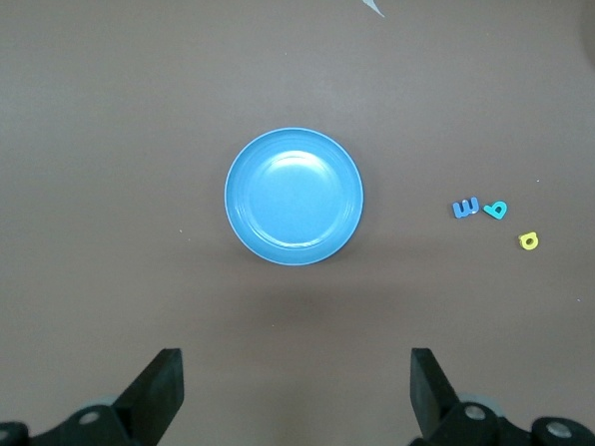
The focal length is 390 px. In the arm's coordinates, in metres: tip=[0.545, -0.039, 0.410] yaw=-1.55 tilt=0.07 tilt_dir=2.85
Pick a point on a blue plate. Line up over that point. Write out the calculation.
Blue plate: at (294, 196)
Where the gripper would land: (321, 210)
Offset right in the picture ≈ -0.041 m
Offset up in the picture ≈ 0.021 m
Picture right, in the arm's axes = (cos(yaw), sin(yaw)) = (cos(-1.55), sin(-1.55)) = (0.021, -1.000)
Picture up, in the arm's axes = (-sin(yaw), cos(yaw)) = (1.000, 0.021)
Move = offset right × picture right + offset up × picture up = -0.041 × (0.021, -1.000) + 0.021 × (1.000, 0.021) = (0.020, 0.041) m
New position = tip + move = (0.545, -0.039) + (0.020, 0.041) = (0.565, 0.002) m
Distance to move = √(0.020² + 0.041²) = 0.046 m
Lined up before moving (within 0.02 m)? 0.046 ≥ 0.02, so no
